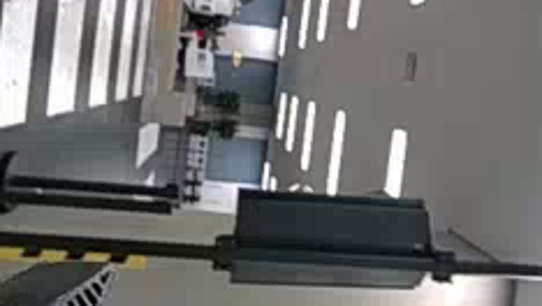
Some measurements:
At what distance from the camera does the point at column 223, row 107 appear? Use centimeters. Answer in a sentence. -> The point at column 223, row 107 lies at roughly 957cm from the camera.
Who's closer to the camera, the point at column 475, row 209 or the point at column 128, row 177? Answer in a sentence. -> Of the point at column 475, row 209 and the point at column 128, row 177, nearest the camera position is the point at column 475, row 209.
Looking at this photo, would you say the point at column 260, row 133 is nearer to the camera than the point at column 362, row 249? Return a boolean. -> False
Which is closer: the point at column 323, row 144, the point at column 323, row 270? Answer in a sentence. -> From the camera's viewpoint, the closer of the point at column 323, row 144 and the point at column 323, row 270 is the point at column 323, row 270.
